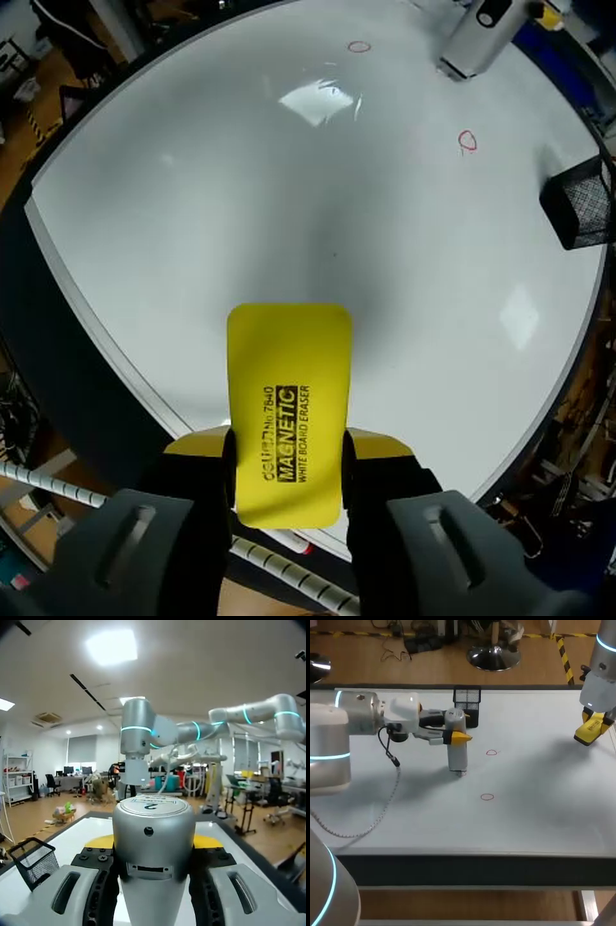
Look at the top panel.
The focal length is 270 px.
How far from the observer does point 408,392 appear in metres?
0.183

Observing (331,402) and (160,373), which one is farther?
(160,373)

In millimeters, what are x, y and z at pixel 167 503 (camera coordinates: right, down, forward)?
(-35, 50, 49)

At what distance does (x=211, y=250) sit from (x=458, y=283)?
0.185 meters

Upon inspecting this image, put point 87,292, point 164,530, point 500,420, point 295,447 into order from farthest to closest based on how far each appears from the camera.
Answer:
point 500,420
point 87,292
point 295,447
point 164,530

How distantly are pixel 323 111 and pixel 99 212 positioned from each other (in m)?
0.206

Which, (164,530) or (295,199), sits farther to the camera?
(295,199)

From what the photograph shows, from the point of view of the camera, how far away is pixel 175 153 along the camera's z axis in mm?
172

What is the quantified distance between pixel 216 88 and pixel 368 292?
226 mm

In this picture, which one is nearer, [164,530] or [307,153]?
[164,530]

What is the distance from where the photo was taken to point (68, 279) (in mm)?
163

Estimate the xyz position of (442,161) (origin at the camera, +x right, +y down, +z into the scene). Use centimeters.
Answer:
(11.8, -12.7, 18.9)

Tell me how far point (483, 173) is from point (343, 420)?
0.247 m

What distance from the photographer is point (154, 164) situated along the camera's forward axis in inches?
6.72

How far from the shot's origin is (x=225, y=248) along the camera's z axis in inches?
6.87

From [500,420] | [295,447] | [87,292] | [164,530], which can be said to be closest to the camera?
[164,530]

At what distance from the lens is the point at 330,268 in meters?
0.180

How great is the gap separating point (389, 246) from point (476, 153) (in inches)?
5.95

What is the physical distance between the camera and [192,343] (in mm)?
172

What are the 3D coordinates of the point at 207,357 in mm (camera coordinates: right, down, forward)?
(-68, 33, 172)

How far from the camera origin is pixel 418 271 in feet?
0.605

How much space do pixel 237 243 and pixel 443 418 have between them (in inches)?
8.06

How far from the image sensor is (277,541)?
0.560 feet
